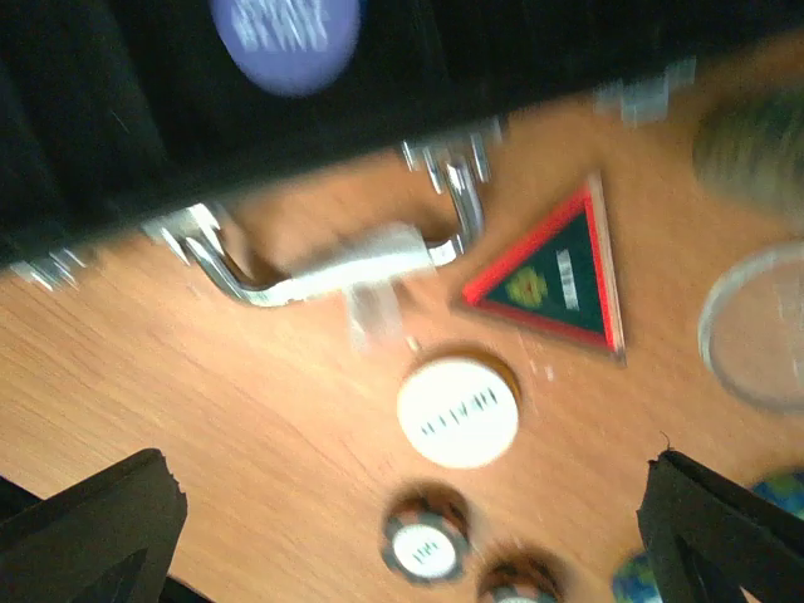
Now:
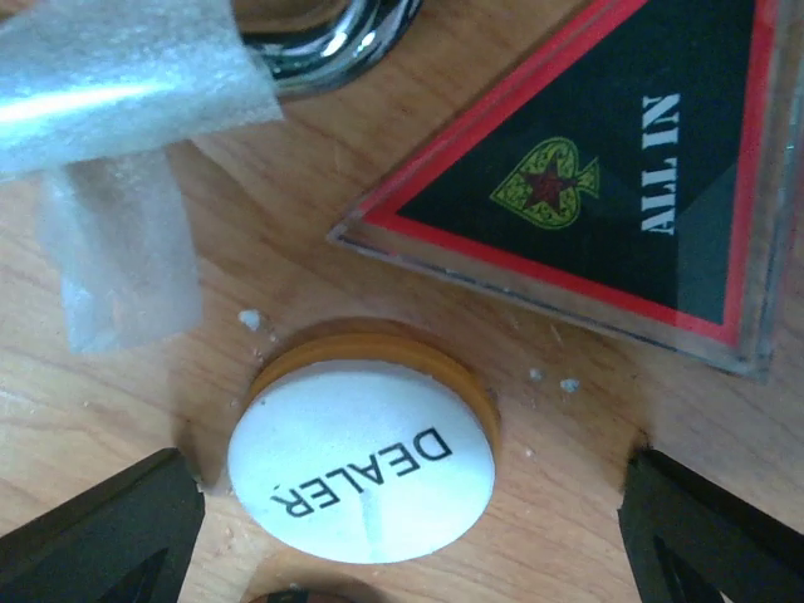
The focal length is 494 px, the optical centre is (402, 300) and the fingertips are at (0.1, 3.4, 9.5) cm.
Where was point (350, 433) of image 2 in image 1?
[452, 390]
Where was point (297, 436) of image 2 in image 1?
[429, 392]
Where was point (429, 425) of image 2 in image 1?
[486, 386]
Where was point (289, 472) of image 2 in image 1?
[424, 411]
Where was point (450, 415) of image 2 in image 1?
[496, 382]
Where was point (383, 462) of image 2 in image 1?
[467, 405]
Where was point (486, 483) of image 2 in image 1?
[513, 417]
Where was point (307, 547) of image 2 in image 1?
[430, 456]
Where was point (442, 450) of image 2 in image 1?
[493, 399]
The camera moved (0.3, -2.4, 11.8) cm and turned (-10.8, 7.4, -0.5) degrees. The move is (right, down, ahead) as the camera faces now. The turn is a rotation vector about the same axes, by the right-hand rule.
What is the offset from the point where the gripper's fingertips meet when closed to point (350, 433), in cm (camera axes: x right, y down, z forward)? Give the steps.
Same point in image 1: (452, 390)
Lens distortion: small
Without the rotation = (452, 390) rotated by (10.8, -7.4, 0.5) degrees = (387, 296)
Parallax in y = 296 − 433 = -137 px
Pixels from centre = 296 − 300 = -4 px
Depth = (focal length × move down − pixels from centre × move ahead) / parallax = (494 × (-2.4) − (-4) × 11.8) / (-137) = (-1185.6 − (-47.2)) / (-137) = -1138.4 / (-137) = 8.3 cm
Right of the camera = (x − centre x) × depth / focal length = (350 − 402) × 8.3 / 494 = -0.9 cm
Down from the camera = (y − centre y) × depth / focal length = (433 − 300) × 8.3 / 494 = 2.2 cm
Offset = (right, down, depth) − fingertips = (-0.9, 2.2, 8.3) − (0.1, 3.4, 9.5) = (-1.0, -1.2, -1.2) cm
Would closing now pinch that exact spot? maybe
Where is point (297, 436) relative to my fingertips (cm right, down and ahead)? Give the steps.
Same point in image 1: (429, 392)
Lens distortion: small
Without the rotation = (429, 392) rotated by (10.8, -7.4, 0.5) degrees = (365, 298)
Parallax in y = 298 − 436 = -138 px
Pixels from centre = 298 − 300 = -2 px
Depth = (focal length × move down − pixels from centre × move ahead) / parallax = (494 × (-2.4) − (-2) × 11.8) / (-138) = (-1185.6 − (-23.6)) / (-138) = -1162 / (-138) = 8.4 cm
Right of the camera = (x − centre x) × depth / focal length = (297 − 402) × 8.4 / 494 = -1.8 cm
Down from the camera = (y − centre y) × depth / focal length = (436 − 300) × 8.4 / 494 = 2.3 cm
Offset = (right, down, depth) − fingertips = (-1.8, 2.3, 8.4) − (0.1, 3.4, 9.5) = (-1.9, -1.1, -1.1) cm
Would closing now pinch that exact spot? maybe
